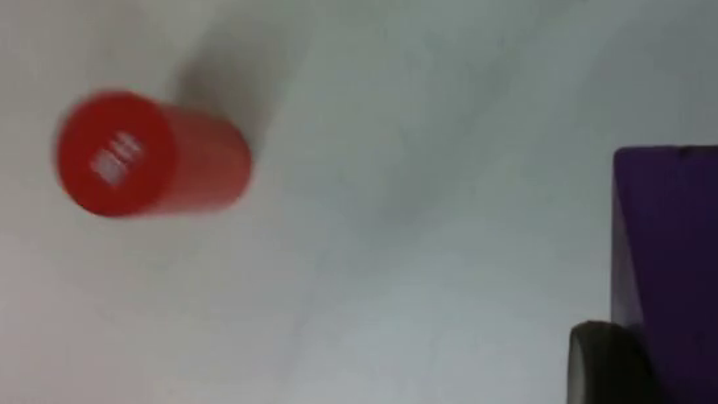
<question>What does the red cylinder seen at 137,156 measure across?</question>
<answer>2.7 cm</answer>
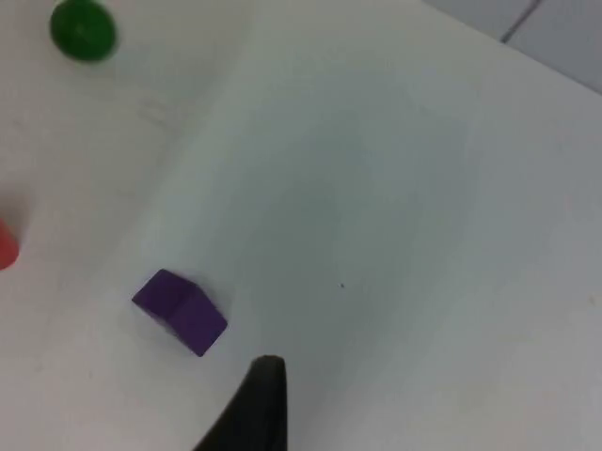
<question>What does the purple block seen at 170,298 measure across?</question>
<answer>3.0 cm</answer>
